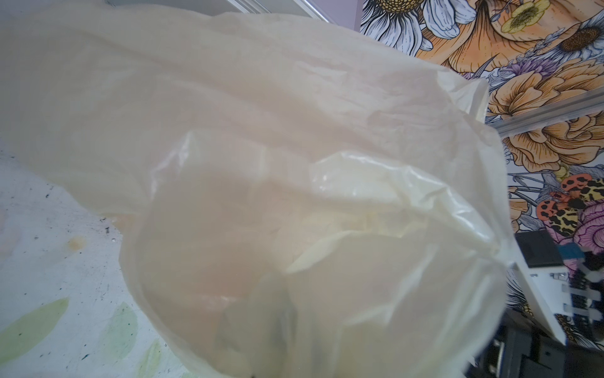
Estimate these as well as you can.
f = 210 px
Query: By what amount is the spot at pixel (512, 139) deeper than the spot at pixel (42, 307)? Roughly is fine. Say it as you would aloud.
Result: four hundred ninety-two millimetres
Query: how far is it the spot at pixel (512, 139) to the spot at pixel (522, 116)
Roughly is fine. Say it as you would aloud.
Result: sixty-eight millimetres
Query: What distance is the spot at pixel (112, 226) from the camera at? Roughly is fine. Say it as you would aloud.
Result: two hundred nineteen millimetres
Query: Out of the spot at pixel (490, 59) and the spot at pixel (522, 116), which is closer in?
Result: the spot at pixel (490, 59)
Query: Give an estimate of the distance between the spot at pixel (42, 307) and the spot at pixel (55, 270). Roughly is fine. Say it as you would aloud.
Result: twenty-nine millimetres
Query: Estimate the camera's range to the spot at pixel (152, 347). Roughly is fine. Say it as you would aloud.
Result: two hundred nineteen millimetres
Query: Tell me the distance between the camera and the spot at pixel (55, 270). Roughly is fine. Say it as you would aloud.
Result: one hundred ninety-three millimetres
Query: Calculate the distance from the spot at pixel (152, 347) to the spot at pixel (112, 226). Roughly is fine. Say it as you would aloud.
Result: one hundred twenty-four millimetres
